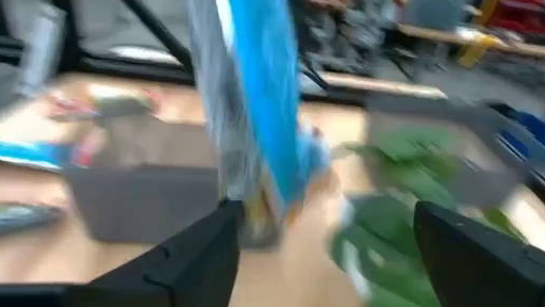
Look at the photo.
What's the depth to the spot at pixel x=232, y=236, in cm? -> 9.1 cm
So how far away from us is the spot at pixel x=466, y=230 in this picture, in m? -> 0.079 m
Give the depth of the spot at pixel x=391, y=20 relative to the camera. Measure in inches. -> 78.0 in
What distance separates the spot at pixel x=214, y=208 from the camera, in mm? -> 284 mm
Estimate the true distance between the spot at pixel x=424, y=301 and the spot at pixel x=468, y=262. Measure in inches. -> 4.9 in
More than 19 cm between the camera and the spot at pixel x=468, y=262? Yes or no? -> No
